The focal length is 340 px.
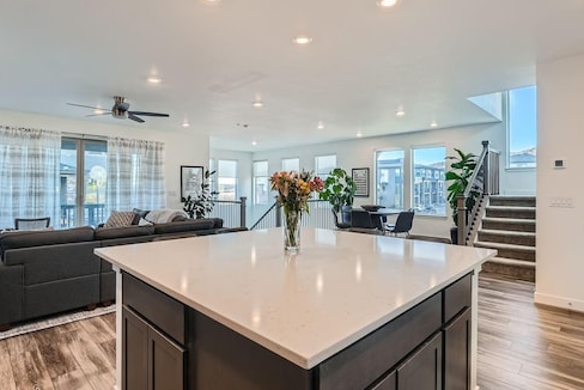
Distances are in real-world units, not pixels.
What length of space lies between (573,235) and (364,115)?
11.9ft

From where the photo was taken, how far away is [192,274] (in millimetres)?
1616

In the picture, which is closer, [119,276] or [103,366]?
[119,276]

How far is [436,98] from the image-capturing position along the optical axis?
199 inches

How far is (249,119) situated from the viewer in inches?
257

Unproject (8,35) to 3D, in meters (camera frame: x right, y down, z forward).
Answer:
(-2.45, -1.39, 2.92)

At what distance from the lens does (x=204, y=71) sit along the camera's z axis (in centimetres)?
387

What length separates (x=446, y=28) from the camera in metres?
2.79

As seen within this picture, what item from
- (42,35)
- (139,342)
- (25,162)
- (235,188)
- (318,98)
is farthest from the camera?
(235,188)

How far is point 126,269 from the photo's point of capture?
1.77 meters

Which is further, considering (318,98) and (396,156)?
(396,156)

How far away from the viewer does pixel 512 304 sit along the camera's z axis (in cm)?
371

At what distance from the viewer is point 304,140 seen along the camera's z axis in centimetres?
948

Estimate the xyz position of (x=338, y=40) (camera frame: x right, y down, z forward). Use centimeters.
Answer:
(41, -138, 302)

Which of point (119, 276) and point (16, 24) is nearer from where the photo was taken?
point (119, 276)

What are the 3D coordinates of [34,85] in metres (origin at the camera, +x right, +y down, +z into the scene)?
(-3.38, -1.44, 4.44)

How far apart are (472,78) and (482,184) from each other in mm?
2741

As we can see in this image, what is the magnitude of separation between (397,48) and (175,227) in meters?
3.23

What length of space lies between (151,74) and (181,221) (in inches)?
72.2

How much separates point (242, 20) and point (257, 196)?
9716 mm

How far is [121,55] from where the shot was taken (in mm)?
3399

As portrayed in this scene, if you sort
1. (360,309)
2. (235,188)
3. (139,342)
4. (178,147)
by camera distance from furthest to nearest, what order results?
(235,188), (178,147), (139,342), (360,309)

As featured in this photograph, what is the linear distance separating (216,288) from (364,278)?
668 millimetres
